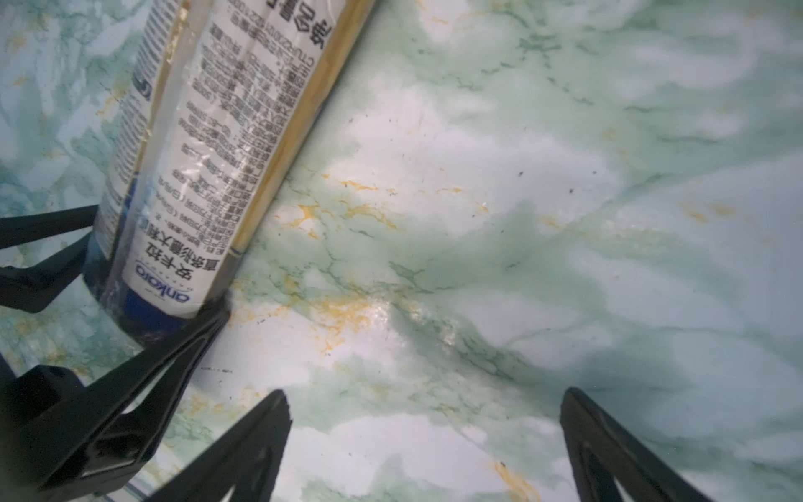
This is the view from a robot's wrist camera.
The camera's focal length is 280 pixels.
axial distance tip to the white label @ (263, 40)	56 mm
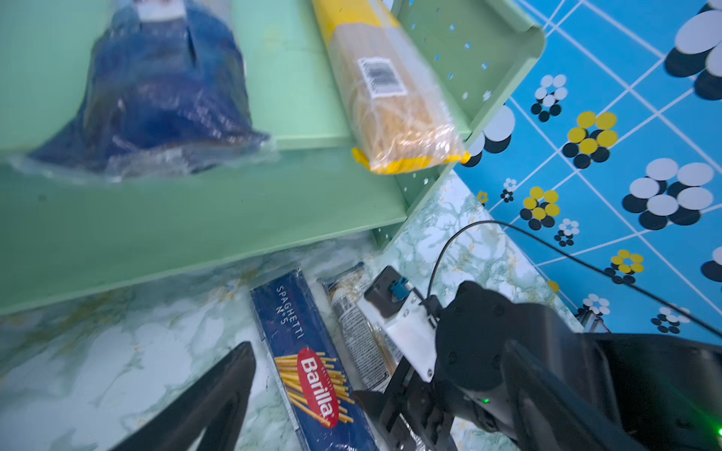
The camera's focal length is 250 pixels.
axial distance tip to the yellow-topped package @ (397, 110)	106 mm
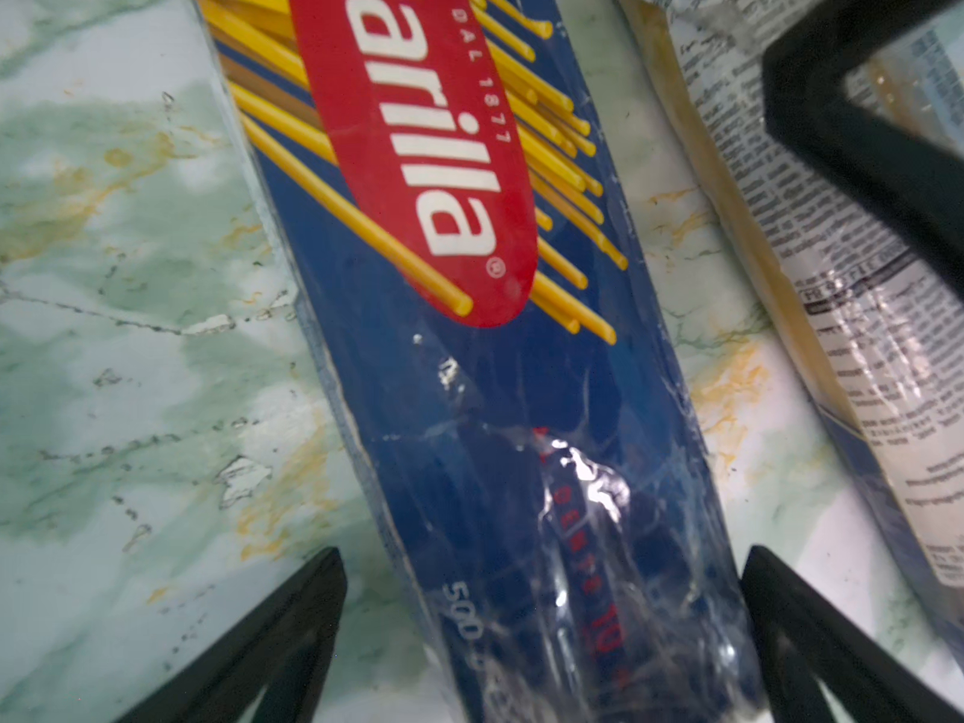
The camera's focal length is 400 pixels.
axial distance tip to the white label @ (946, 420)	21 mm
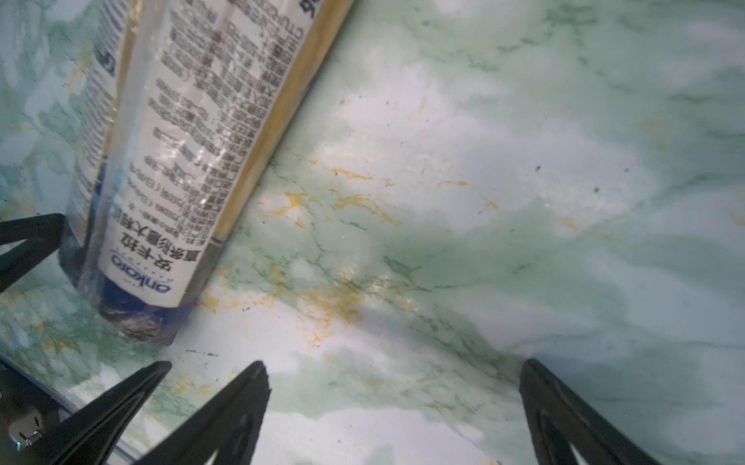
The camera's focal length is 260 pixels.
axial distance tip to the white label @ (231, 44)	33 mm
